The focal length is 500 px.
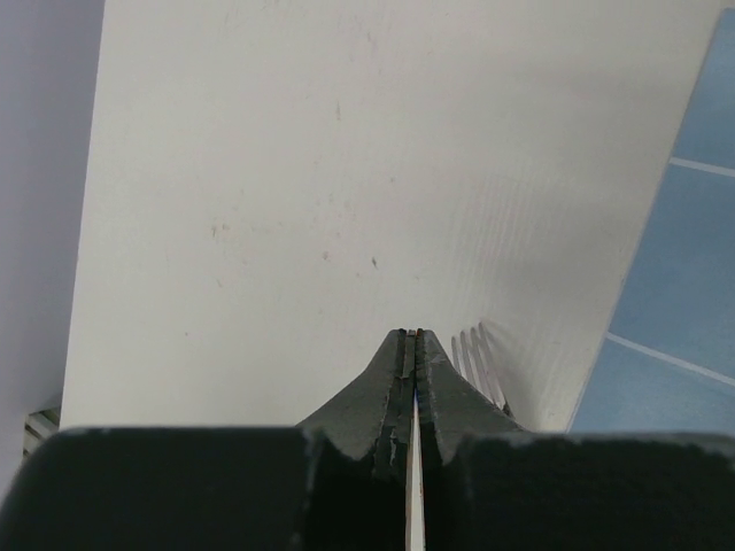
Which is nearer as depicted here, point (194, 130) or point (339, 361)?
point (339, 361)

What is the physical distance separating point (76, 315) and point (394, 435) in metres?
0.48

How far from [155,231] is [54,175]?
0.527 ft

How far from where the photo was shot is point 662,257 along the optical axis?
0.21 m

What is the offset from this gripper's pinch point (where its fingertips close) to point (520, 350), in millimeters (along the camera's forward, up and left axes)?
(99, -23, -63)

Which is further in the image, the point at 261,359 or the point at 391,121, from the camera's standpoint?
the point at 261,359

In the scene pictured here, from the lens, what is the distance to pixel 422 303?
27.9cm

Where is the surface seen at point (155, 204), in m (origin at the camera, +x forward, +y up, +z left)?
(0.402, 0.056, 0.163)

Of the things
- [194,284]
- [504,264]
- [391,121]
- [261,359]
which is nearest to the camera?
[504,264]

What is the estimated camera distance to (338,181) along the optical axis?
30.5 centimetres

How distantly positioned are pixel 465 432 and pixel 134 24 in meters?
0.44

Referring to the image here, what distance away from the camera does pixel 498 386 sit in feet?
0.84

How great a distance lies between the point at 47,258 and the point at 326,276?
34.5 centimetres

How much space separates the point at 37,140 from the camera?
466 millimetres

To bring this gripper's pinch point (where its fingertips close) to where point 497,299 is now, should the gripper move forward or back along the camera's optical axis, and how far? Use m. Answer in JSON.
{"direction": "forward", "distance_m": 0.105}

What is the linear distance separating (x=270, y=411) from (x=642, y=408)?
9.44 inches

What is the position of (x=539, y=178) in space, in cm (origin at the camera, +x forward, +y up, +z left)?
(23.6, 4.9, -8.7)

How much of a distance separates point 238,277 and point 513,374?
206 millimetres

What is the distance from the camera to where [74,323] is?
47.6 centimetres

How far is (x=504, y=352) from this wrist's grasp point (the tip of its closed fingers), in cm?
12.1

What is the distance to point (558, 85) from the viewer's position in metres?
0.23

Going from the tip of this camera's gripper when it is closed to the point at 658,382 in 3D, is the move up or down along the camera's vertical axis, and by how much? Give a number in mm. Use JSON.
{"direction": "down", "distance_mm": 34}

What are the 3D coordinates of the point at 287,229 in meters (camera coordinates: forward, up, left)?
(0.331, 0.032, 0.050)

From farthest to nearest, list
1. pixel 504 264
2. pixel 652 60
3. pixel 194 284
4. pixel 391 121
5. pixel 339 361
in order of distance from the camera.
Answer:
pixel 194 284 > pixel 339 361 > pixel 391 121 > pixel 504 264 > pixel 652 60

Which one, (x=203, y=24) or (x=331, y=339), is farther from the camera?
(x=203, y=24)

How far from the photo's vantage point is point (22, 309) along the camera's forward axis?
1.666ft

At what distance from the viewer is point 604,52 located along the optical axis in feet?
0.70
